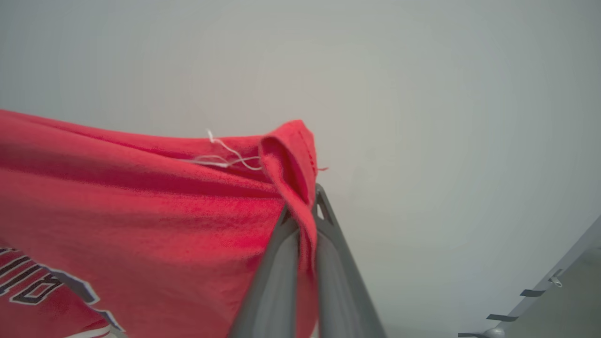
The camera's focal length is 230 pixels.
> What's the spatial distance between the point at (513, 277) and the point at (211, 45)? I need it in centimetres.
73.2cm.
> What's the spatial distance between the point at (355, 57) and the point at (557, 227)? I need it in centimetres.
46.4cm.
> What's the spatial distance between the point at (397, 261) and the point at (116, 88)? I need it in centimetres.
60.1cm.
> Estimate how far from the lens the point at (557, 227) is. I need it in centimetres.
38.6cm.
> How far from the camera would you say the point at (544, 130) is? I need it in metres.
0.334m.
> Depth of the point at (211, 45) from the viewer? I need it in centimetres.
33.5cm.
